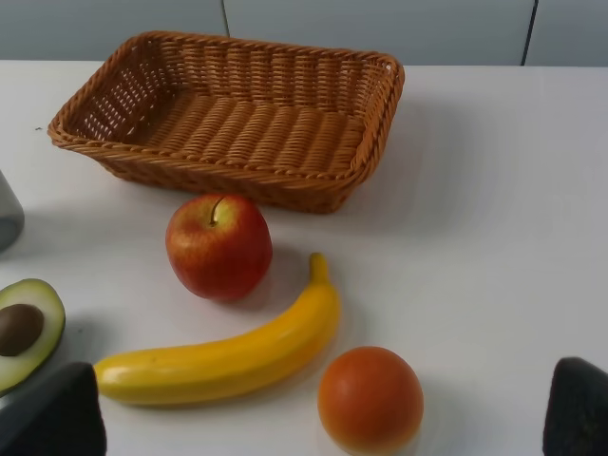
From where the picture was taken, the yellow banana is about 38 cm away.
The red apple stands 7 cm high.
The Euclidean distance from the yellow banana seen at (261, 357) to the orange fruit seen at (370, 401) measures 8 cm.
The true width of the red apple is 7 cm.
